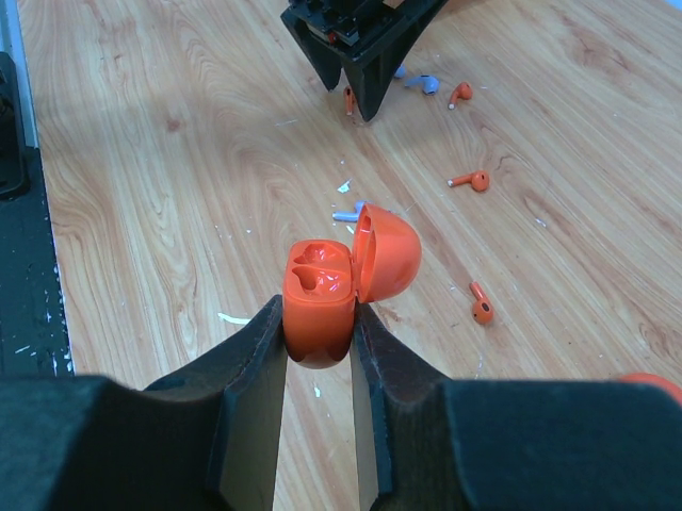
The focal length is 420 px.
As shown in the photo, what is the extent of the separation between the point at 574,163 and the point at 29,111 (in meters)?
0.51

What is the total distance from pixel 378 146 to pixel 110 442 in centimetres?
35.5

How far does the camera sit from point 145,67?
42.5 centimetres

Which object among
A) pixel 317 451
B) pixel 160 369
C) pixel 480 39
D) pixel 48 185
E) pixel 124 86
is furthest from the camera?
pixel 480 39

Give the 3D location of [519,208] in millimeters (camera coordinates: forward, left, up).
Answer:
(336, -148, 36)

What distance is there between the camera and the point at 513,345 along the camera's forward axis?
0.28m

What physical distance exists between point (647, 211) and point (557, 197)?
0.235 feet

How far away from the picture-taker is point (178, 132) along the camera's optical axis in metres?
0.38

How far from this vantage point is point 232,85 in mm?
411

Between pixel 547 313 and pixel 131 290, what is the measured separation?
0.29 meters

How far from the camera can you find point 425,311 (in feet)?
0.95

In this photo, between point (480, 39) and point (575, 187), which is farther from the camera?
point (480, 39)

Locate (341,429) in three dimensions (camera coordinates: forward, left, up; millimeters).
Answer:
(249, -2, -107)

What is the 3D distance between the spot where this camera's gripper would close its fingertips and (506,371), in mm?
176

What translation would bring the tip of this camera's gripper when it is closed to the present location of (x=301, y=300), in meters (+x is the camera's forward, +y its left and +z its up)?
(-0.040, 0.003, 0.007)

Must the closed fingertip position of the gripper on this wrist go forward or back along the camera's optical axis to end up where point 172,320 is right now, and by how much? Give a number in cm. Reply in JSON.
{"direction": "forward", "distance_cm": 13.5}

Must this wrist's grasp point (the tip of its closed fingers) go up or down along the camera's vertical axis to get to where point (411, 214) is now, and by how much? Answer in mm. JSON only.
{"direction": "up", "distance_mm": 50}

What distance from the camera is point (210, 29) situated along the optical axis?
460mm

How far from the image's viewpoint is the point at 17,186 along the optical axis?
33.2 cm

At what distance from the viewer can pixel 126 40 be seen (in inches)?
17.64

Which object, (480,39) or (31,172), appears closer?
(31,172)

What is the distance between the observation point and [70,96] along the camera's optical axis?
40.2cm

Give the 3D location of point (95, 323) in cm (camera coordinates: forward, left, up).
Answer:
(28.2, 16.7, -4.8)

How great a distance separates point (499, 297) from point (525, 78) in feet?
0.84

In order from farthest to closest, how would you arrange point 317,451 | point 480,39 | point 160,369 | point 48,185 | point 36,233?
point 480,39
point 48,185
point 36,233
point 160,369
point 317,451

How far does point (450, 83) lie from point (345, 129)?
125 millimetres

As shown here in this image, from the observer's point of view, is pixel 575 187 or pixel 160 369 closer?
pixel 160 369
